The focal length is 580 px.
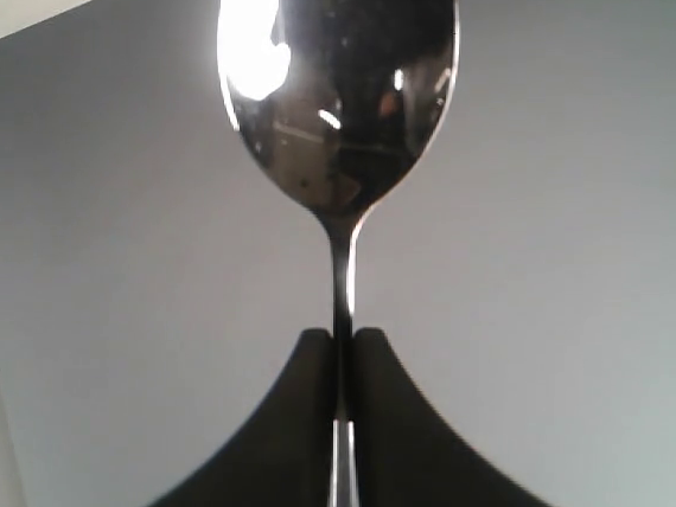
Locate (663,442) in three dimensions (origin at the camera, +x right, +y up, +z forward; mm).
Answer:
(375, -217, 696)

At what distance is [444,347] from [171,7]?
0.622 m

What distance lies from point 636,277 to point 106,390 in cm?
78.1

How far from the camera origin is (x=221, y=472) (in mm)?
71

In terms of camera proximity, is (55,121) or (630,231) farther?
(55,121)

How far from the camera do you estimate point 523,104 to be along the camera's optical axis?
713 millimetres

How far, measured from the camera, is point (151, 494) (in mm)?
934

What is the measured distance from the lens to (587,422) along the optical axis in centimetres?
72.2

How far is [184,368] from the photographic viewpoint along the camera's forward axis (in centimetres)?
89.9

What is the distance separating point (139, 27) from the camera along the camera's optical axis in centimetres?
86.3

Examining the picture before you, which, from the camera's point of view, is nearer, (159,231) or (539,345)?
(539,345)

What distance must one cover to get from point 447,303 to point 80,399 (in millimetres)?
613

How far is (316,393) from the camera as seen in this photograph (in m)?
0.090

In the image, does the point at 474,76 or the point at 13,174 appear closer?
the point at 474,76

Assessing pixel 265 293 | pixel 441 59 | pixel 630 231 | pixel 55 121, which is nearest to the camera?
pixel 441 59

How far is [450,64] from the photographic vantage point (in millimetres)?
104

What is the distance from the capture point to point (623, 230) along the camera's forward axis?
690 mm

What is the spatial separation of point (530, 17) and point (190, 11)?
0.473 meters

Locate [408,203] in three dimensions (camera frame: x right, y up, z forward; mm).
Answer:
(94, 67, 774)

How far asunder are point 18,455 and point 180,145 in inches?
24.41

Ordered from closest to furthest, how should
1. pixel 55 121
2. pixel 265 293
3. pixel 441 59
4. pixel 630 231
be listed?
1. pixel 441 59
2. pixel 630 231
3. pixel 265 293
4. pixel 55 121

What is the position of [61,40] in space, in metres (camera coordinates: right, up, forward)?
(-0.437, 0.336, 0.910)

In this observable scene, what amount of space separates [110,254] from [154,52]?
318mm
